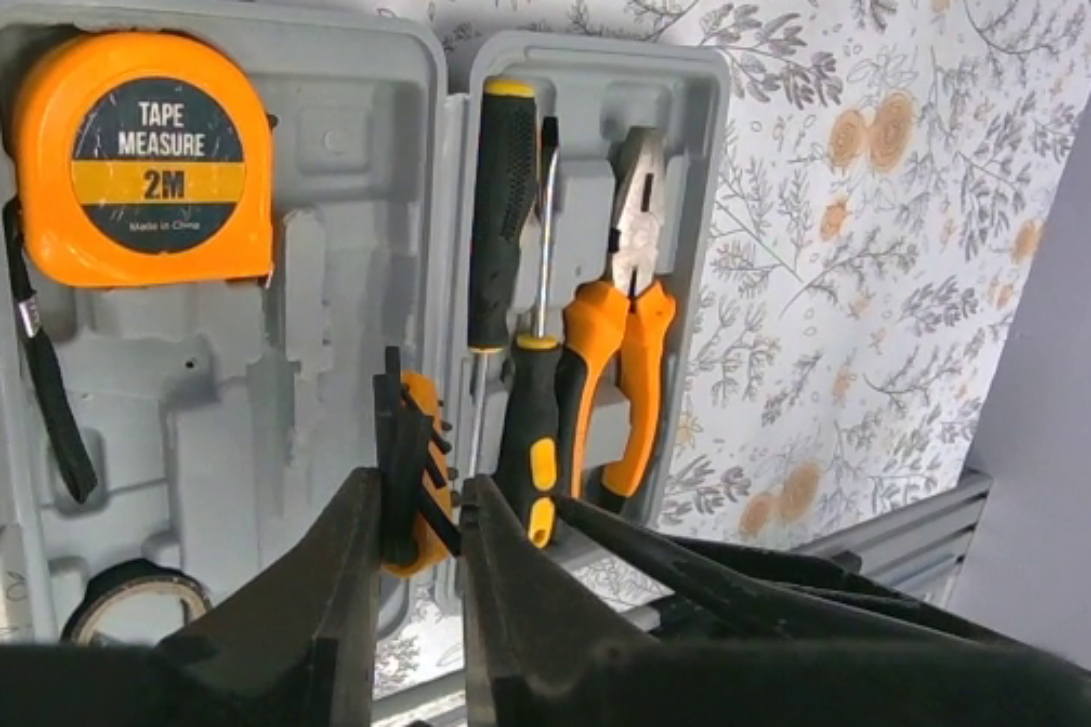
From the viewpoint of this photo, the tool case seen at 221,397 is 232 millimeters away.
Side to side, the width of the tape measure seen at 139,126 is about 57 millimeters.
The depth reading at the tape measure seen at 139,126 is 187 millimeters.
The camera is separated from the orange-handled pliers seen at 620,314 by 305 millimeters.
